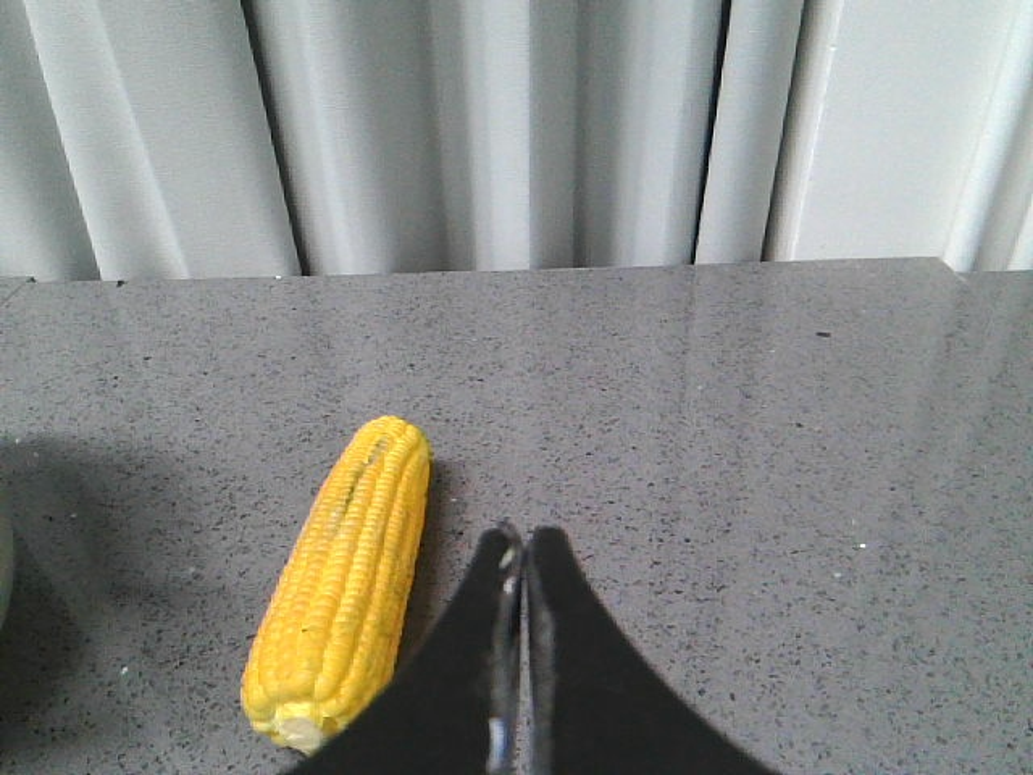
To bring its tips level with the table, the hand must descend 18 cm.
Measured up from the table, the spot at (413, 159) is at 8 cm.
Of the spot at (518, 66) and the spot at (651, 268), the spot at (651, 268) is lower.
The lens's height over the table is 27 cm.
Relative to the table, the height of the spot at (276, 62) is 15 cm.
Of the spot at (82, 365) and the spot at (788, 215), the spot at (82, 365) is lower.
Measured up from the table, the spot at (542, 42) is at 16 cm.
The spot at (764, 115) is 11 cm above the table.
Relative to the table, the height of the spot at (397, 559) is 4 cm.
